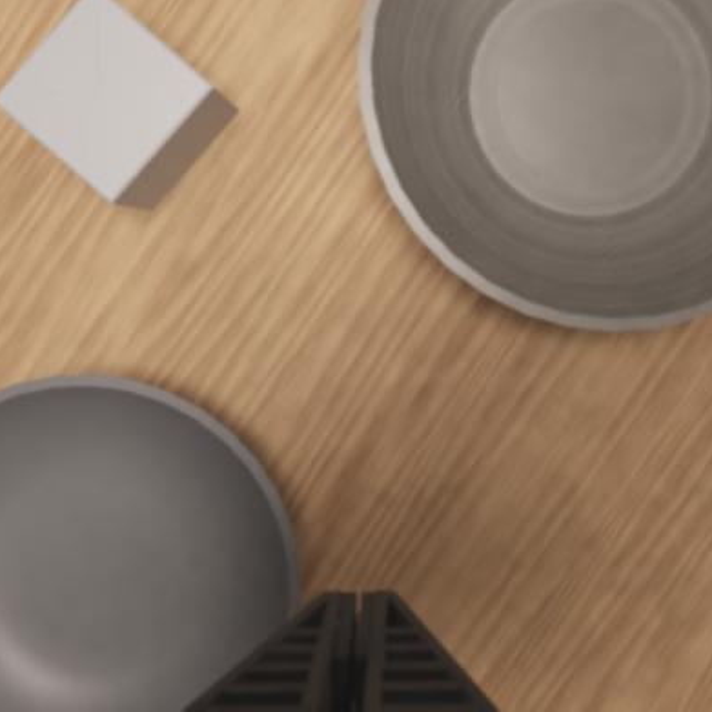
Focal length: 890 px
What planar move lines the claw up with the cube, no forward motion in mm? 63 millimeters to the left / 90 millimeters up
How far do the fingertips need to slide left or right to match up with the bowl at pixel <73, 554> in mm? 87 millimeters to the left
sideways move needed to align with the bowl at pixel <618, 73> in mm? 67 millimeters to the right
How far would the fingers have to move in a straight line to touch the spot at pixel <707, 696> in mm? 176 millimeters
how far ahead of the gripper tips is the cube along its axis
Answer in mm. 91 millimeters
